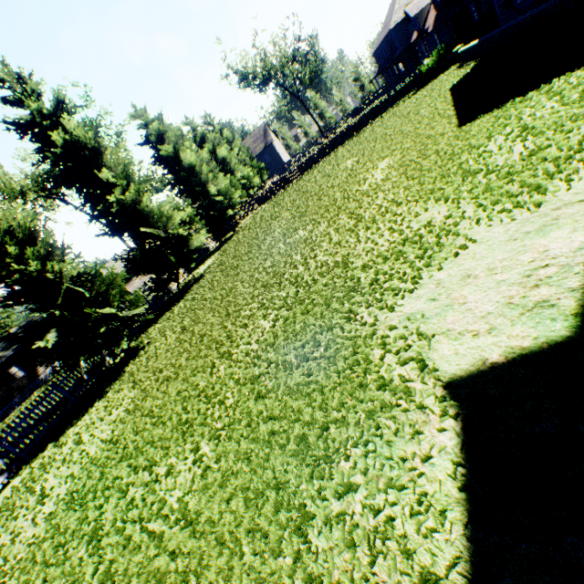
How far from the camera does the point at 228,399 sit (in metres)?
5.07

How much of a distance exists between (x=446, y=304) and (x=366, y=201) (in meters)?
6.10

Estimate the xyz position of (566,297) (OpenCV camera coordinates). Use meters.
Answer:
(2.57, 0.05, 2.73)

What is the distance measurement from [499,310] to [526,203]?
84.2 inches

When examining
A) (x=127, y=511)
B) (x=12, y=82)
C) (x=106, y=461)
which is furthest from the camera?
(x=12, y=82)

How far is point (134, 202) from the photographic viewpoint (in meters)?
16.5

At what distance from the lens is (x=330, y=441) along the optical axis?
3064mm

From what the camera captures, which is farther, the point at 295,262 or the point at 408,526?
the point at 295,262

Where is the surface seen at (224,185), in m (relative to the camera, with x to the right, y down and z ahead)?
(-5.77, -9.15, 25.12)

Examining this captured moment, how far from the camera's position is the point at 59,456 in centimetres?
848

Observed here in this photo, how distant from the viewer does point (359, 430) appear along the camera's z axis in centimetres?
295

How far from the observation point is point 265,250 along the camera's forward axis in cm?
1246

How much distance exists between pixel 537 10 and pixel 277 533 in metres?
18.2

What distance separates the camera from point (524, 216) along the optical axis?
3.98 metres

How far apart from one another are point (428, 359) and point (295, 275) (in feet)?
16.2

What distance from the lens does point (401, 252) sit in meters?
5.26

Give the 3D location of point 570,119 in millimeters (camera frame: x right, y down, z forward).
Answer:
(4874, -3007, 5105)

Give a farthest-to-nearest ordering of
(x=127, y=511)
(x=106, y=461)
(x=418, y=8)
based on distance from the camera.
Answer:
(x=418, y=8)
(x=106, y=461)
(x=127, y=511)

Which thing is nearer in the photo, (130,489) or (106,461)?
(130,489)

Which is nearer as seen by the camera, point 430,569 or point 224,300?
point 430,569

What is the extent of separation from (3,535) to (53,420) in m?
5.30

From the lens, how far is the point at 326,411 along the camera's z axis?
3.47 metres

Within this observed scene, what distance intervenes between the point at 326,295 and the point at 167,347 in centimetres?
698
